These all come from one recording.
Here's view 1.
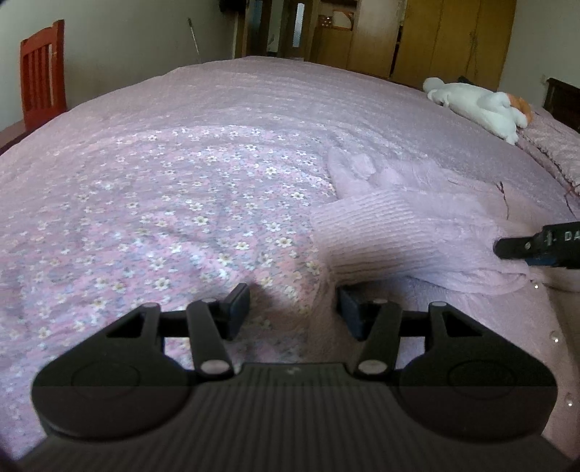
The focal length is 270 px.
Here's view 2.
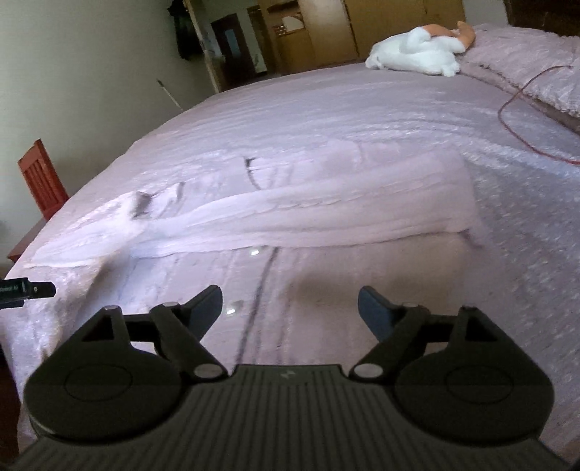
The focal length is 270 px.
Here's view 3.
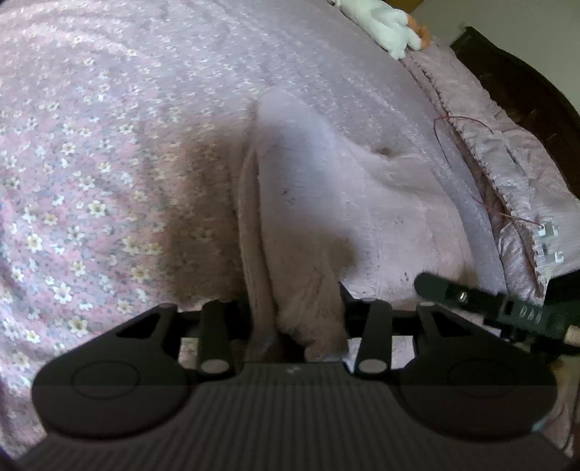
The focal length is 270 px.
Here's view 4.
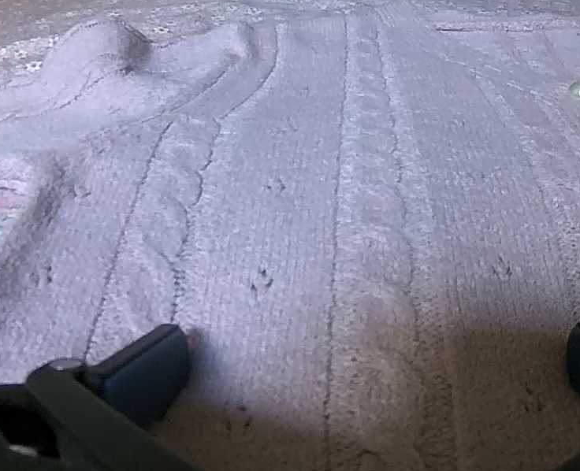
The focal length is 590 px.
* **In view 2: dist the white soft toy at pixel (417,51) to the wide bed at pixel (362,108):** 51.8 cm
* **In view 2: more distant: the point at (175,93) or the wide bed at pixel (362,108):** the point at (175,93)
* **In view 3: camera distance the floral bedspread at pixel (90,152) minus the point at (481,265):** -28.3 cm
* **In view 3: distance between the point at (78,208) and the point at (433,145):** 61.5 cm
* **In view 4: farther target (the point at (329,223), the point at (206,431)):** the point at (329,223)
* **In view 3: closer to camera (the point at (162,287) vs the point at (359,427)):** the point at (359,427)
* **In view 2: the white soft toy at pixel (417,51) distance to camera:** 74.0 cm
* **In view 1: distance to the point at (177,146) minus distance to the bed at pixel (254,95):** -21.7 cm
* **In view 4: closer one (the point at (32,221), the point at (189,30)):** the point at (32,221)
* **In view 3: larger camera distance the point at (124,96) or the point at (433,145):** the point at (433,145)
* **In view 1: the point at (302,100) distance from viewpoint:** 52.7 cm
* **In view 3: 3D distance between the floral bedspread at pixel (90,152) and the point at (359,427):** 19.5 cm
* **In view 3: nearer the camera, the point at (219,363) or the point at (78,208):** the point at (219,363)
